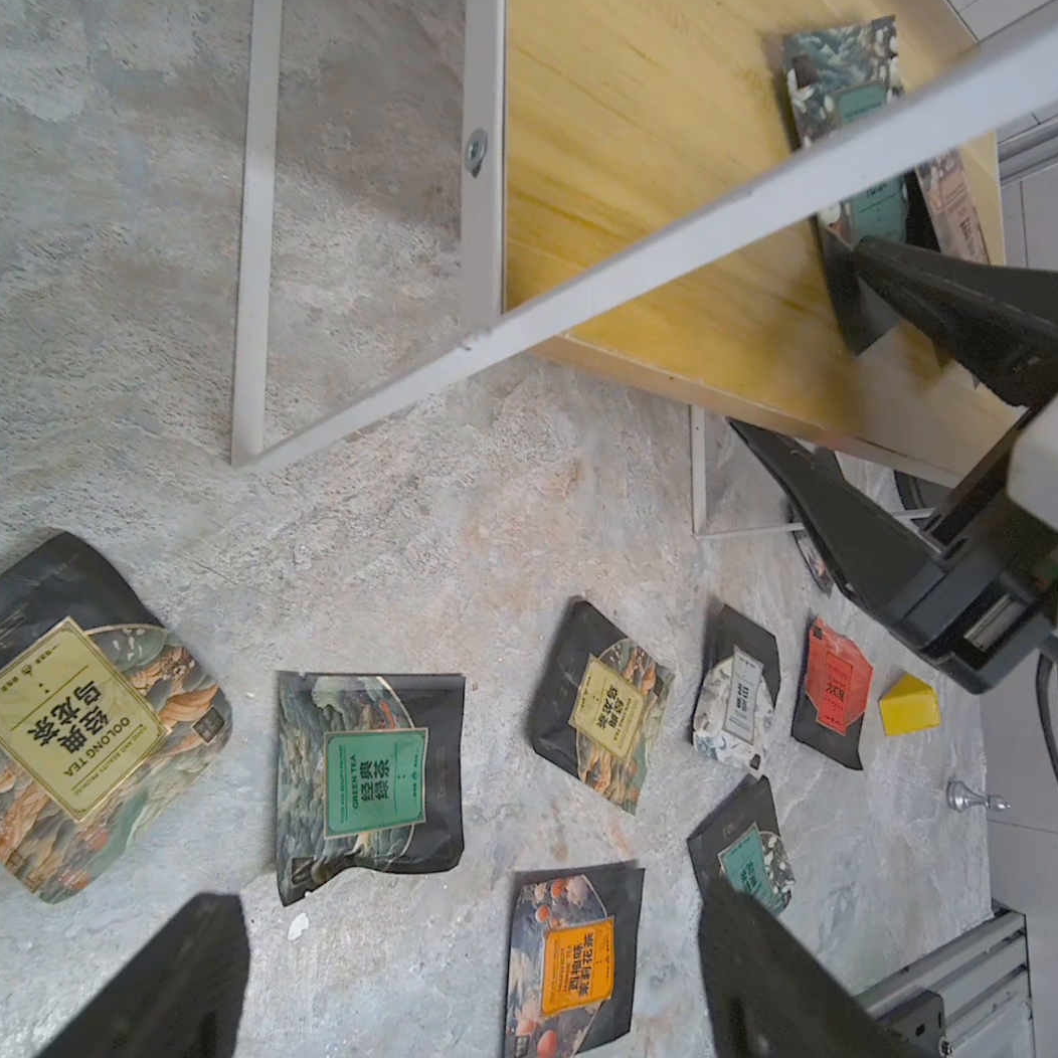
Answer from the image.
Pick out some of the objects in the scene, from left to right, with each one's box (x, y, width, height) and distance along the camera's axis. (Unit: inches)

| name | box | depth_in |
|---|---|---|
| black tea packet | [276, 673, 189, 233] | 10.8 |
| black tea packet | [527, 598, 147, 216] | 13.6 |
| black tea packet | [687, 776, 107, 139] | 16.0 |
| black tea packet | [692, 606, 88, 167] | 15.9 |
| black tea packet | [790, 615, 82, 155] | 18.7 |
| yellow block | [879, 675, 61, 61] | 20.6 |

